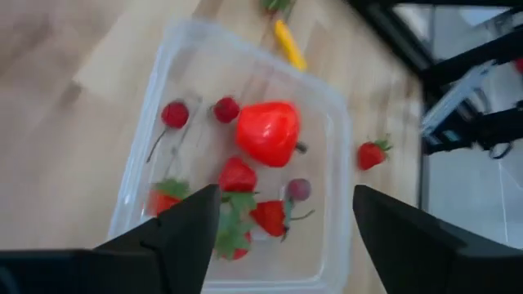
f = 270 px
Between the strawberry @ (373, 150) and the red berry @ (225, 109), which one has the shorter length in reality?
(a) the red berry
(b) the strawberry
(a) the red berry
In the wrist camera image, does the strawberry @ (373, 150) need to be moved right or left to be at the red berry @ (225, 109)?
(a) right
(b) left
(b) left
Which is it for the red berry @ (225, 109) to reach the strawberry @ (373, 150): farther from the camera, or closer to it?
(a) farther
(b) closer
(a) farther
